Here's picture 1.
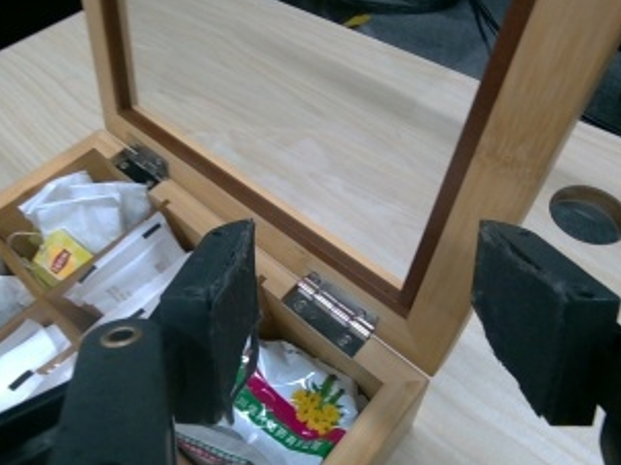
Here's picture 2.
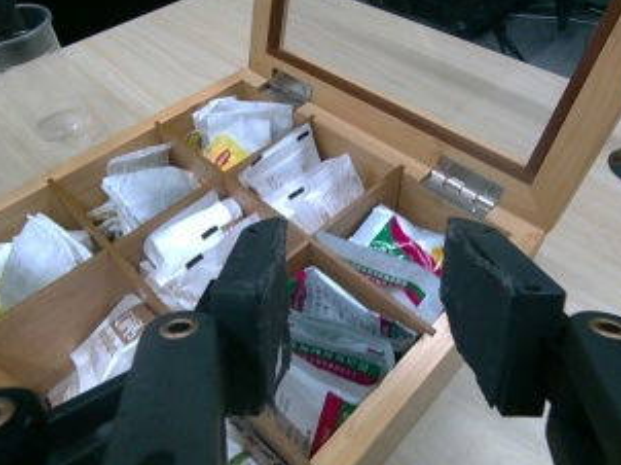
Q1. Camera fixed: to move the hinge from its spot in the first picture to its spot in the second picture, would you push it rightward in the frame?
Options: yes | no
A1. yes

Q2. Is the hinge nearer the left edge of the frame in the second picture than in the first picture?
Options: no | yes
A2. no

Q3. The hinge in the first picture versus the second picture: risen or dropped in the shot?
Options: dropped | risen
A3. dropped

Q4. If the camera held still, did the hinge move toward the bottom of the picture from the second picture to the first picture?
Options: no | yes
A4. yes

